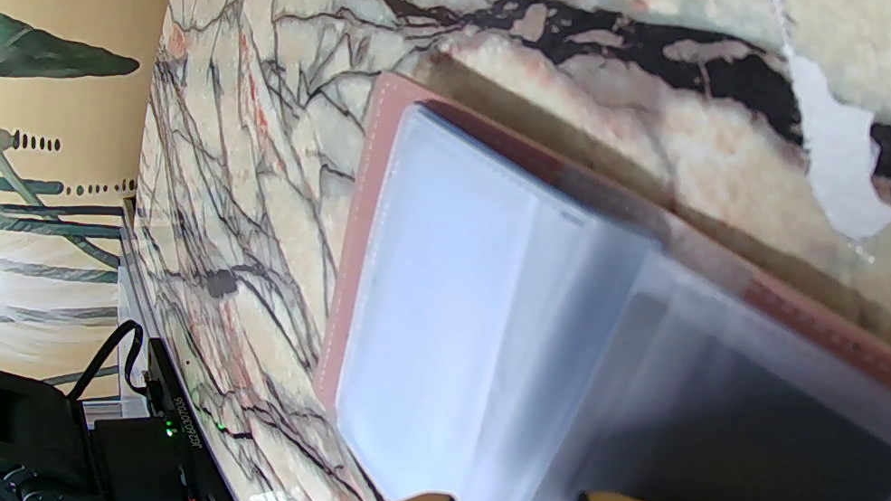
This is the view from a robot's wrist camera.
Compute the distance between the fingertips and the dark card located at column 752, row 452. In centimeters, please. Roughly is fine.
3 cm.
